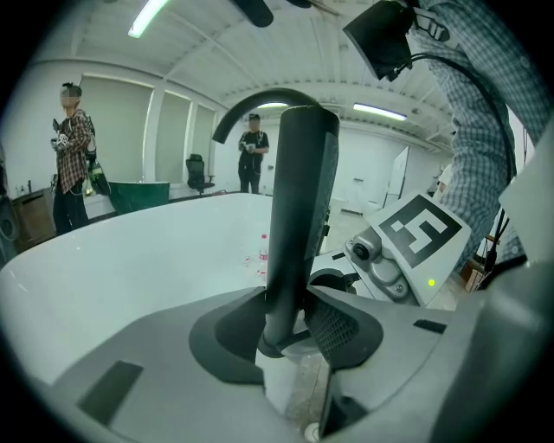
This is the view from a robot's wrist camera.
Say how far point (212, 274) is from point (171, 181).
A: 329 centimetres
B: 1819 centimetres
C: 1029 centimetres
D: 582 centimetres
=> A
So how far is point (186, 244) from point (248, 204)?
A: 104 centimetres
B: 26 centimetres
C: 65 centimetres
D: 41 centimetres
=> C
Using depth, how far is point (252, 241) from point (341, 212)?
A: 181 centimetres
B: 847 centimetres
C: 391 centimetres
D: 83 centimetres
=> C
If I'm looking through this camera, how far away is point (186, 244)?
A: 38 centimetres
B: 67 centimetres
C: 12 centimetres
D: 22 centimetres
=> B
